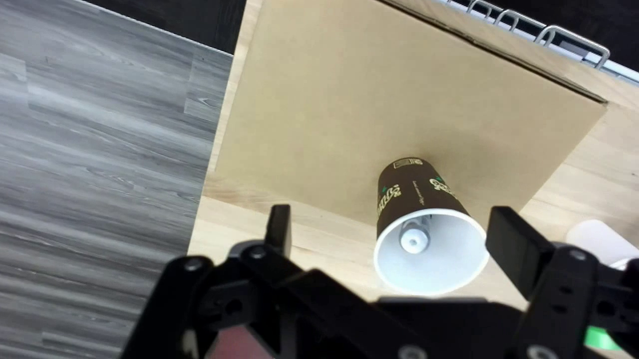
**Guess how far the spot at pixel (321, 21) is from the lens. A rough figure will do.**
12 in

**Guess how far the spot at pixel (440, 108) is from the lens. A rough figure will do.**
13 in

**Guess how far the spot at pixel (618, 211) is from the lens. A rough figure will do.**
19 in

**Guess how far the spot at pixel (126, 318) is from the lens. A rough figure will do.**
78 in

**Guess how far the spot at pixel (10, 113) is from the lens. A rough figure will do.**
53 in

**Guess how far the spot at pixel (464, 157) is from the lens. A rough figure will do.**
14 in

